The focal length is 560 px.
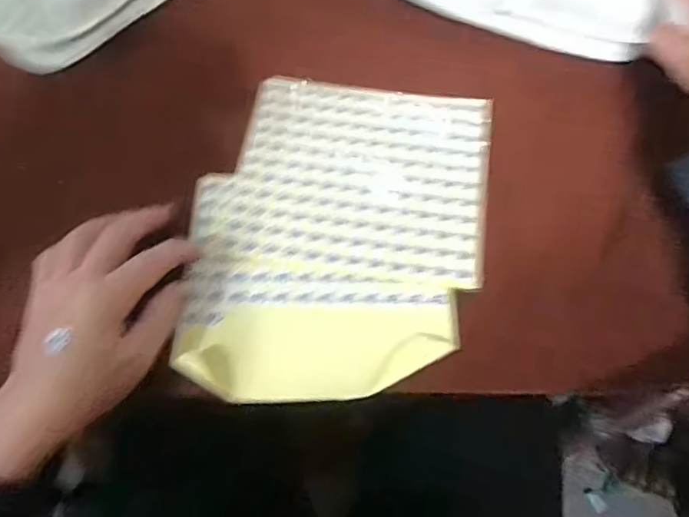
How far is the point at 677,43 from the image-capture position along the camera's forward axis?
0.39 metres

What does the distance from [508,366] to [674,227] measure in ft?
0.47

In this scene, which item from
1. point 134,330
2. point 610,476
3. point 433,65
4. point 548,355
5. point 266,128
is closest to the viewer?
point 134,330

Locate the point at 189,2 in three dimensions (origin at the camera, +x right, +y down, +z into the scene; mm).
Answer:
(-137, -224, 484)

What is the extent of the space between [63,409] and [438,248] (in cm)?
23.8

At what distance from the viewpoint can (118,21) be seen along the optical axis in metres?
0.45

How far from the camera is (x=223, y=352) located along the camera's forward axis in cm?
33.7

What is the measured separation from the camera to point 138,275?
336 millimetres

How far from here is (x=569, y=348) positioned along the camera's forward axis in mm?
359

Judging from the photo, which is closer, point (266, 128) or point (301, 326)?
point (301, 326)

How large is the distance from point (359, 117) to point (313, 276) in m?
0.14

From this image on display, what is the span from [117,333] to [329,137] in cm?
20.0

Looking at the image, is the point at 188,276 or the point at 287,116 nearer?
the point at 188,276

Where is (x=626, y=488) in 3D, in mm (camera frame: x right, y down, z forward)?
(509, 415, 1046)

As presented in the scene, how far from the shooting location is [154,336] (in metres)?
0.33

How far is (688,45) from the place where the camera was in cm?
38.3

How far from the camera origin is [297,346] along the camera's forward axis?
1.119 ft

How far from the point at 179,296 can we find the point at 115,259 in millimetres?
44

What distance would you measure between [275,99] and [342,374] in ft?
0.72

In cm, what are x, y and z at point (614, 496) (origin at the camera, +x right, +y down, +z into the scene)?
(48.4, 42.8, 104.0)

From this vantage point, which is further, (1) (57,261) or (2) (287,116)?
(2) (287,116)

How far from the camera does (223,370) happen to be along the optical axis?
333mm

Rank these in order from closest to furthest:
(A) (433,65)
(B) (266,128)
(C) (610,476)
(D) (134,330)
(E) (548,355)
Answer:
(D) (134,330) < (E) (548,355) < (B) (266,128) < (A) (433,65) < (C) (610,476)
